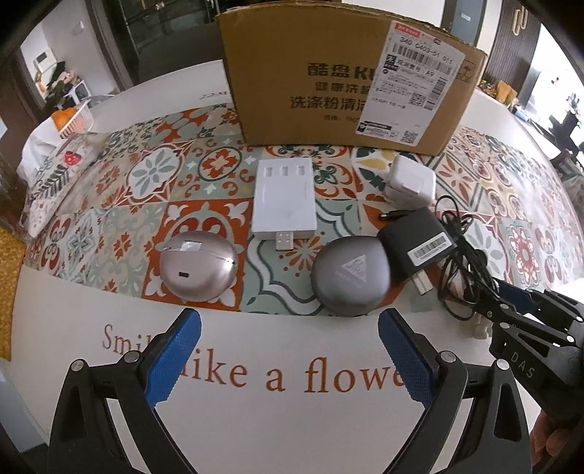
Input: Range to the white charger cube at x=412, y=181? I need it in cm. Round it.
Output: about 16 centimetres
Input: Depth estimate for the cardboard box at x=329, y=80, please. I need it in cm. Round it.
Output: about 15 centimetres
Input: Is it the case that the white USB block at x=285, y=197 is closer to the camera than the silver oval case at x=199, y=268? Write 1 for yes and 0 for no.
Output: 0
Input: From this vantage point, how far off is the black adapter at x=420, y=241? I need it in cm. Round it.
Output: about 14 centimetres
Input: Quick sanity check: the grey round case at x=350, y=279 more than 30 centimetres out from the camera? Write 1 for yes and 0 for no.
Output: 0
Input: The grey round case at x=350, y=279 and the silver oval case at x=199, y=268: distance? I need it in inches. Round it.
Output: about 4 inches
